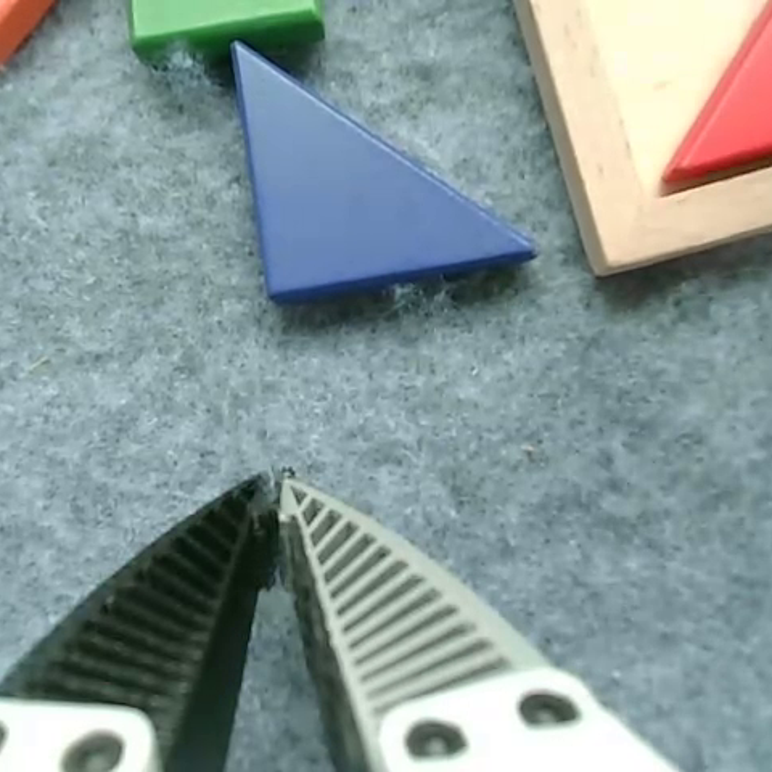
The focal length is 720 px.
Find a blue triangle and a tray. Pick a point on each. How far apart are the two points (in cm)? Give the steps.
Blue triangle: pixel (341, 203), depth ~ 12.6 cm
Tray: pixel (599, 161), depth ~ 12.3 cm
Difference across the image ~ 4.4 cm
Depth difference = 12.6 - 12.3 = 0.3 cm
Total distance = sqrt(difference across the image**2 + depth difference**2) = sqrt(4.4**2 + 0.3**2) = 4.4 cm
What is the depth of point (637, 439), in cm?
12.9
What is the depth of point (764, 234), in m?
0.129
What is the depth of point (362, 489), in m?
0.133
